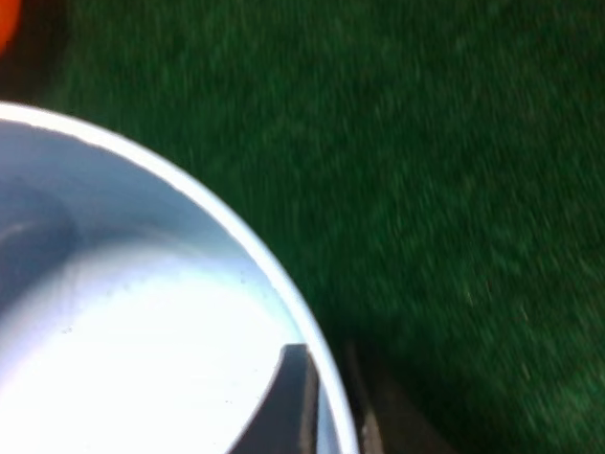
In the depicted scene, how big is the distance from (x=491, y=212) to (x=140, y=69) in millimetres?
137

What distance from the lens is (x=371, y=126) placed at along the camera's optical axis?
0.733 feet

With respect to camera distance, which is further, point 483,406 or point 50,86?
point 50,86

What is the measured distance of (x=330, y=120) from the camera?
226mm

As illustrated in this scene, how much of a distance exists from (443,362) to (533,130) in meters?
0.085

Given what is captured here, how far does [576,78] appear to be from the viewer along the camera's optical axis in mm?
217

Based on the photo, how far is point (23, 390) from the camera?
176 millimetres

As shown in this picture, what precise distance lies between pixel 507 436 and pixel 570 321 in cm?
4.3

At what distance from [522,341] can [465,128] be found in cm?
7.5

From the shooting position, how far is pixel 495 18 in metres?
0.223

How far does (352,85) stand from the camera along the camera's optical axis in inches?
8.89

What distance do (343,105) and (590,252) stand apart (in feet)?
0.319

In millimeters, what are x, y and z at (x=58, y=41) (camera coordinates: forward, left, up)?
(242, 93, 70)

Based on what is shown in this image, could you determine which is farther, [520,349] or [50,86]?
[50,86]

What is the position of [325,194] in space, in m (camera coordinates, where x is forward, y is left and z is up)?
(0.223, -0.008, 0.012)

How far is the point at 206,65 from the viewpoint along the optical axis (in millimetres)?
233

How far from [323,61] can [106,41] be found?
0.271ft

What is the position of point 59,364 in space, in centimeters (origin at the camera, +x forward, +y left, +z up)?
(17.6, 6.7, -3.8)

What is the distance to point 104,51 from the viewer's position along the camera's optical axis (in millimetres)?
239

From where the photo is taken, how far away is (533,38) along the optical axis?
0.220 meters
